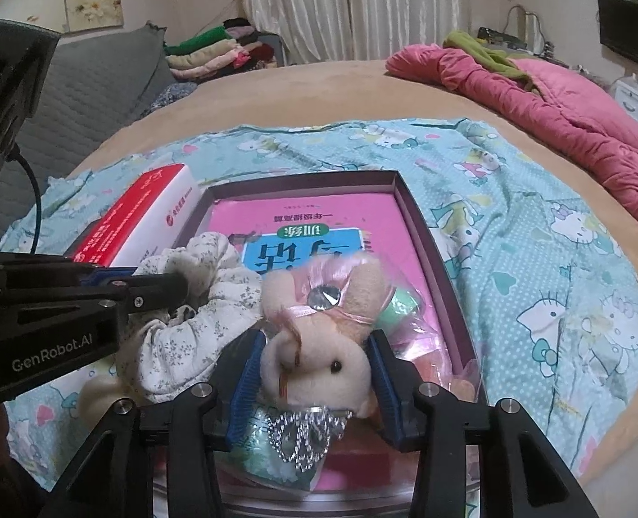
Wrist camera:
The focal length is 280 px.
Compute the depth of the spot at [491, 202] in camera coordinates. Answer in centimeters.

About 28.2 centimeters from the camera.

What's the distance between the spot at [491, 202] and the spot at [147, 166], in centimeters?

Looks like 61.8 centimeters.

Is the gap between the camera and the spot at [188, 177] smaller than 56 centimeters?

yes

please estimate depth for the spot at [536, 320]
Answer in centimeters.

The spot at [536, 320] sits about 17.4 centimeters away.

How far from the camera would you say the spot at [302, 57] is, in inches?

Depth: 84.7 inches.

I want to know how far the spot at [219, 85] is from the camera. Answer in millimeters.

The depth is 1157 millimeters.

